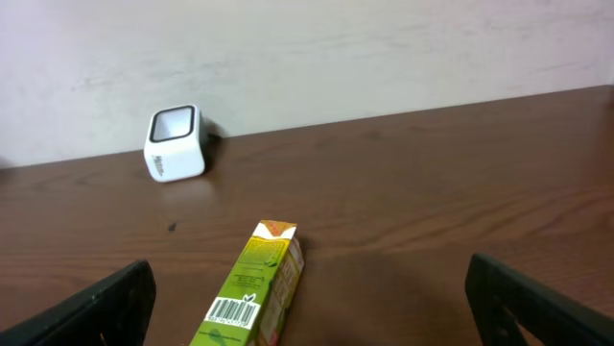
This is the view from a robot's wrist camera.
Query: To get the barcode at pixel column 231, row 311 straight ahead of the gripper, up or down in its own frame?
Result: down
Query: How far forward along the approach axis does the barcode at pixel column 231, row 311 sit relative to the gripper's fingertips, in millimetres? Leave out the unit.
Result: 85
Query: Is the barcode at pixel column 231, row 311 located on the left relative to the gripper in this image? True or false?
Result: True.
